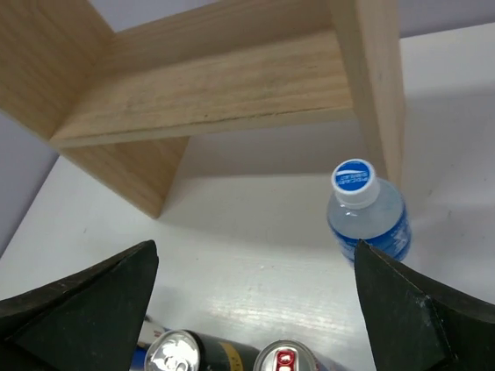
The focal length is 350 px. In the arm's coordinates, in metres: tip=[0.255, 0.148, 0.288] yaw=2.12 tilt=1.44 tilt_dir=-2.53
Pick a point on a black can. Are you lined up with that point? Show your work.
Black can: at (190, 364)
Where the gripper would land if lowered straight down: (369, 351)
Offset right in the image ≈ -0.123 m
Offset up in the image ≈ -0.024 m
Image right, in the arm's axes = (cos(yaw), sin(yaw)) = (cos(2.12), sin(2.12)) = (-0.522, 0.853)
Image up, in the arm's axes = (-sin(yaw), cos(yaw)) = (-0.853, -0.522)
Move = offset right · image right + offset up · image up = -0.123 · (-0.522, 0.853) + (-0.024) · (-0.853, -0.522) = (0.085, -0.092) m
New position = tip + move = (0.255, 0.148) + (0.085, -0.092) = (0.340, 0.056) m
Distance to move = √(0.085² + (-0.092)²) = 0.125 m
Lined up (within 0.02 m)? 0.125 ≥ 0.02, so no
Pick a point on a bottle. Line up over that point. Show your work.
Bottle: at (367, 210)
Where the gripper would land if lowered straight down: (369, 351)
Offset right in the image ≈ 0.040 m
Offset up in the image ≈ 0.068 m
Image right, in the arm's axes = (cos(yaw), sin(yaw)) = (cos(2.12), sin(2.12)) = (-0.522, 0.853)
Image up, in the arm's axes = (-sin(yaw), cos(yaw)) = (-0.853, -0.522)
Move = offset right · image right + offset up · image up = 0.040 · (-0.522, 0.853) + 0.068 · (-0.853, -0.522) = (-0.079, -0.001) m
New position = tip + move = (0.255, 0.148) + (-0.079, -0.001) = (0.176, 0.147) m
Distance to move = √((-0.079)² + (-0.001)²) = 0.079 m
Lined up before the move (within 0.02 m)? 0.079 ≥ 0.02, so no
